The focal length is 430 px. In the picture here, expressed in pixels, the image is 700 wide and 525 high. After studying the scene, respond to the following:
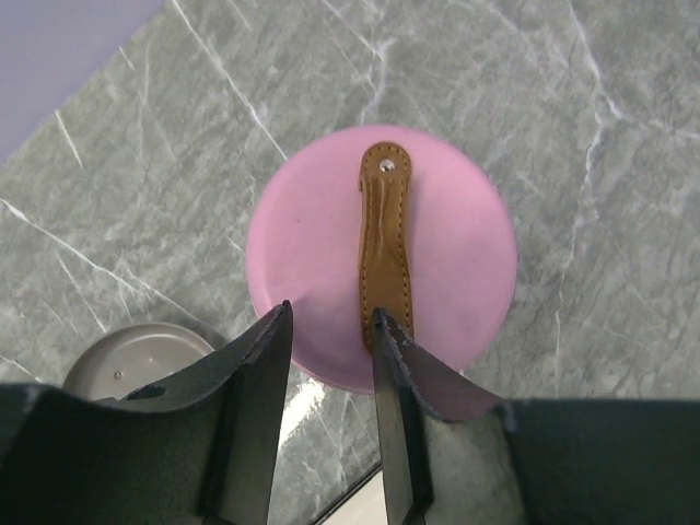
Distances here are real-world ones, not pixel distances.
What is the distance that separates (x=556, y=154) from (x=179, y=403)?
349 mm

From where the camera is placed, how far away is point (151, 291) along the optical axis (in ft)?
1.116

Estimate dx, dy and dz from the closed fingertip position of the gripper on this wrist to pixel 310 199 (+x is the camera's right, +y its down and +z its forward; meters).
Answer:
(-0.009, -0.043, 0.018)

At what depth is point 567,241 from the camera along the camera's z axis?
32.3cm

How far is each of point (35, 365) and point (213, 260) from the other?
6.42 inches

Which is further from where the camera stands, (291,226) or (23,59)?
(23,59)

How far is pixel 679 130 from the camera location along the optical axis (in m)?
0.335

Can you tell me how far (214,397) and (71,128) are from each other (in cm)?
40.4

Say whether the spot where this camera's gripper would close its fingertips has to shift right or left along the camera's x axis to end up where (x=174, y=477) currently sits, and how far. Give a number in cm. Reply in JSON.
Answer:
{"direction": "left", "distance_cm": 1.7}

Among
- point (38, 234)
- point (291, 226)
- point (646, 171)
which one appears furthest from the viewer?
point (38, 234)

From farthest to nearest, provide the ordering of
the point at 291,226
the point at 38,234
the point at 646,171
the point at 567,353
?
1. the point at 38,234
2. the point at 646,171
3. the point at 567,353
4. the point at 291,226

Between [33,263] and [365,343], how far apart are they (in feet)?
1.098

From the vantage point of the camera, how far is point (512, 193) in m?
0.334

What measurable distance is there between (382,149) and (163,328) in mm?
227

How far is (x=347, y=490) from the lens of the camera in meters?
0.299

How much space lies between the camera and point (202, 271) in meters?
0.340

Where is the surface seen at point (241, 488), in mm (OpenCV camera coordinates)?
(-21, 43, 82)

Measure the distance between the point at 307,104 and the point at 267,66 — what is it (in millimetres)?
54

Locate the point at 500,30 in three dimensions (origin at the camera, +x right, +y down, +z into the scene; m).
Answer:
(0.131, -0.203, 0.365)

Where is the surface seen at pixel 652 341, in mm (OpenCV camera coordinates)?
(218, 55, 304)

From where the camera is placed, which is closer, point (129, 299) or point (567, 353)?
point (567, 353)

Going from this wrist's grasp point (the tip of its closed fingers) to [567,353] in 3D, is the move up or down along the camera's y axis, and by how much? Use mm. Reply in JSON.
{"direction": "down", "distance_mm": 46}

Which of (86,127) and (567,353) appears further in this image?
(86,127)

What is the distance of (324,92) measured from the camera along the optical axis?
0.365m

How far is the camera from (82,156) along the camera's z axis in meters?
0.370

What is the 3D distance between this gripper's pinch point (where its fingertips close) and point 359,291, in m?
0.016

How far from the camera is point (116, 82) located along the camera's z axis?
383 millimetres
